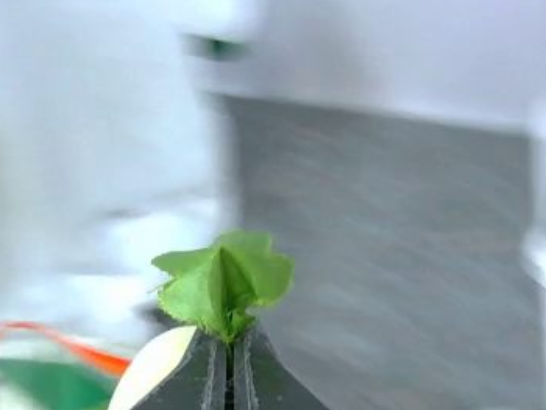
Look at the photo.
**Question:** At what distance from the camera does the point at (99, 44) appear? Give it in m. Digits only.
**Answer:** 0.550

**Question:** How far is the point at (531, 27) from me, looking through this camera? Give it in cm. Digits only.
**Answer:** 61.1

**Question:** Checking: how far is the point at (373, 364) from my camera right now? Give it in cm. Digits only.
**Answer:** 55.8

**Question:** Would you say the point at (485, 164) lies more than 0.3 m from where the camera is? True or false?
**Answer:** True

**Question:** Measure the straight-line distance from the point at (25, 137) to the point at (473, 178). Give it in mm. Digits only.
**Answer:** 452

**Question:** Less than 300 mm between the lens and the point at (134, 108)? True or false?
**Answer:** False

